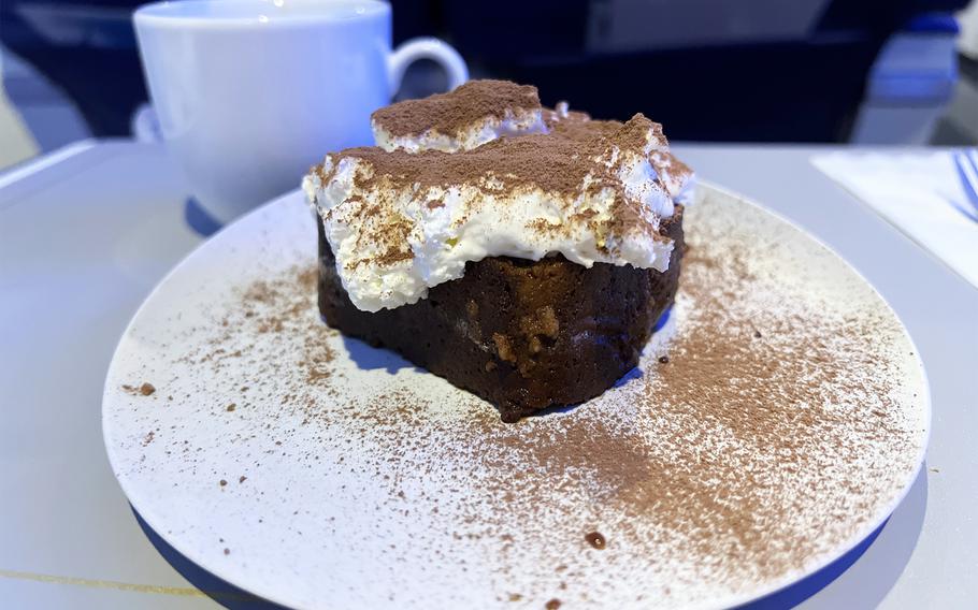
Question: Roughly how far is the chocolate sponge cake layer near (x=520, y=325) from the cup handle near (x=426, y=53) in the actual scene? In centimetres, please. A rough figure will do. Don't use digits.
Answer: thirteen centimetres

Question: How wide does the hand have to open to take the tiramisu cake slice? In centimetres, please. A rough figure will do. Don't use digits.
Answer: eight centimetres

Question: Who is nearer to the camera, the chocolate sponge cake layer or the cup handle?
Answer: the chocolate sponge cake layer

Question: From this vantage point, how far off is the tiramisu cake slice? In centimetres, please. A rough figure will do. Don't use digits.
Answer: seventeen centimetres

